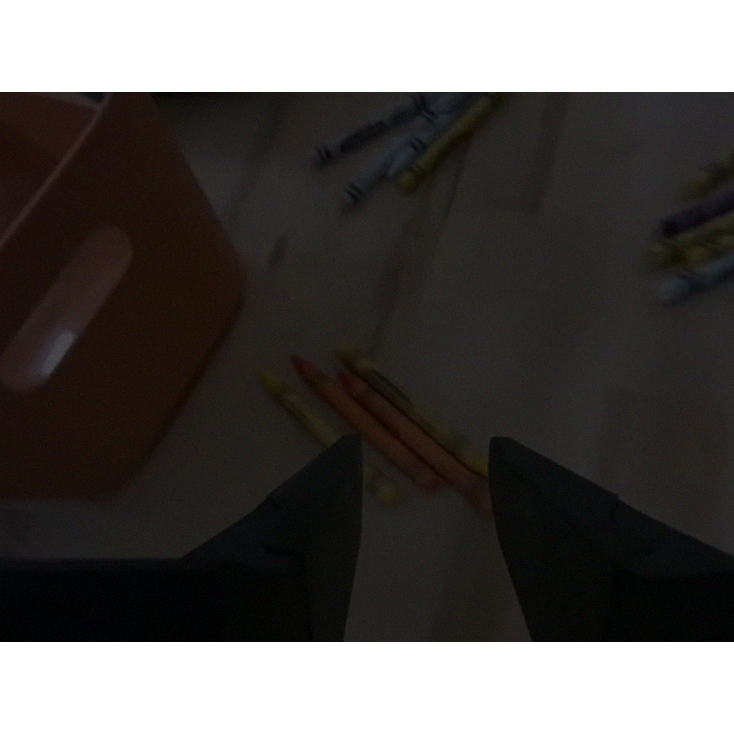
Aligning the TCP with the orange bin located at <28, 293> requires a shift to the left.
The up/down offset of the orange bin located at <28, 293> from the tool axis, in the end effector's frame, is 1.1 inches up.
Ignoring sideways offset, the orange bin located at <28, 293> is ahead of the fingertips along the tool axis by 1.8 inches.
